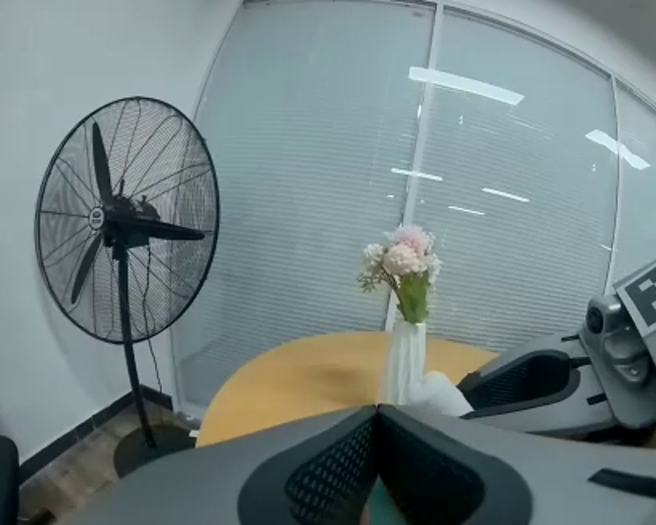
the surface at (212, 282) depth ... 45in
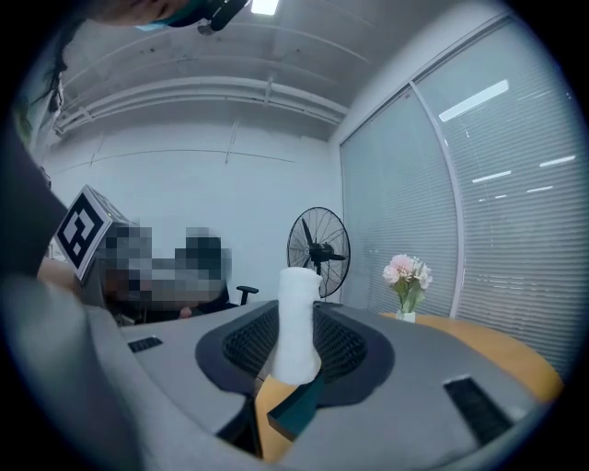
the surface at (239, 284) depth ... 57in
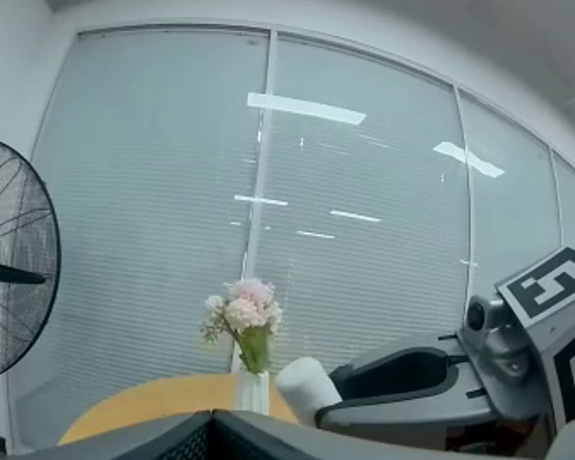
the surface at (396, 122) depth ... 52in
